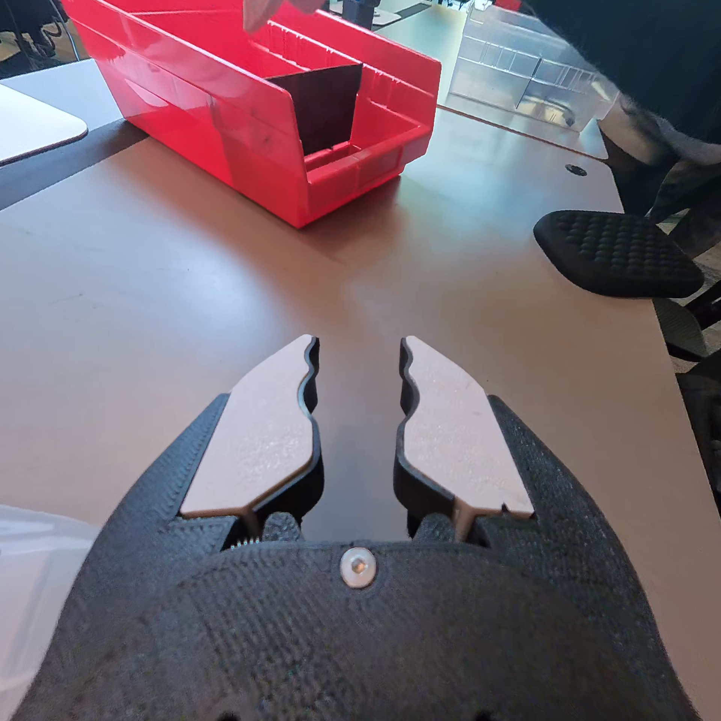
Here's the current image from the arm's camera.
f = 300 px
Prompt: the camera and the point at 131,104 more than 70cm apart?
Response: No

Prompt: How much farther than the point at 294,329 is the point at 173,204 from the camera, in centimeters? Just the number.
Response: 5

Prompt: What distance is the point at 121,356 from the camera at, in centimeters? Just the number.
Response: 19

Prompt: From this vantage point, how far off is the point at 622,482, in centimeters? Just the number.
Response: 20

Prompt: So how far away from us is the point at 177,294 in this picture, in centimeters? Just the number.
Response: 22

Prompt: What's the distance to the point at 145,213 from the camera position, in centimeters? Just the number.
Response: 26

